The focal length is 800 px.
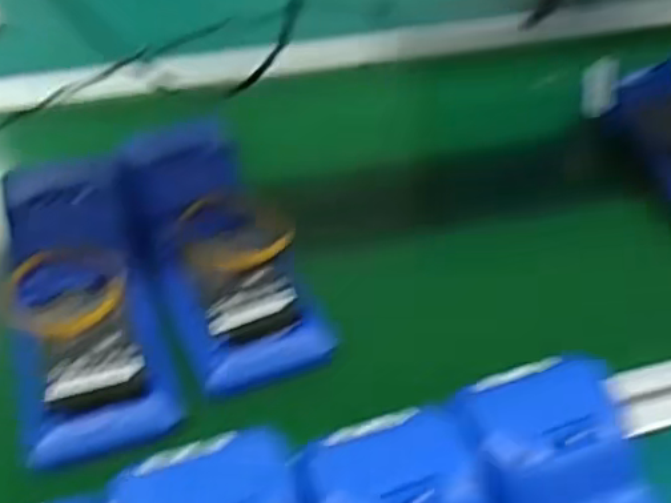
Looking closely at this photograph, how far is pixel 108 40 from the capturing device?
69.3 cm

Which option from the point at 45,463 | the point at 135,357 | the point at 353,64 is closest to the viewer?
the point at 45,463

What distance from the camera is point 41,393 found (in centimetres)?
44.2

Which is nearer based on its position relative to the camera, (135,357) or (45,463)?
(45,463)

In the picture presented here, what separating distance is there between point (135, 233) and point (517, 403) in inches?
11.13

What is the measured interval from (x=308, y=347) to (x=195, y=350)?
0.066 metres

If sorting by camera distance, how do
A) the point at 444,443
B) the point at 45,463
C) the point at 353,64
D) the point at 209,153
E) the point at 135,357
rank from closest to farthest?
the point at 444,443
the point at 45,463
the point at 135,357
the point at 209,153
the point at 353,64

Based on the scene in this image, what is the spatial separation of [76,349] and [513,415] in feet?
0.809

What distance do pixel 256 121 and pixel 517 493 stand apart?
1.697 feet

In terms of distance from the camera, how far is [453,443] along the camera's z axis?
37.4 centimetres

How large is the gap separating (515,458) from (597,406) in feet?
0.167

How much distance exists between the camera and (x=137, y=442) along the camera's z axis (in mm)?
433

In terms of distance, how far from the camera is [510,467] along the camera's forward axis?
1.199 ft

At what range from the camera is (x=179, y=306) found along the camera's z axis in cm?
49.3

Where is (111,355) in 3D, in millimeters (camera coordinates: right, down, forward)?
(-127, 59, 457)

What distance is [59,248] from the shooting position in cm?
51.7

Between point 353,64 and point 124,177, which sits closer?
point 124,177

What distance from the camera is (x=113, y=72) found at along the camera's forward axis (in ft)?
2.290

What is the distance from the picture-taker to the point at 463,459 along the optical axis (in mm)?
368

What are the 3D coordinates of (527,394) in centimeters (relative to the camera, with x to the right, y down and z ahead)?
(9.4, 7.0, 38.9)

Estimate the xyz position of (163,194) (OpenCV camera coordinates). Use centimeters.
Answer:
(-12.0, -3.9, 55.9)

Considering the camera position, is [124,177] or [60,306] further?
[124,177]
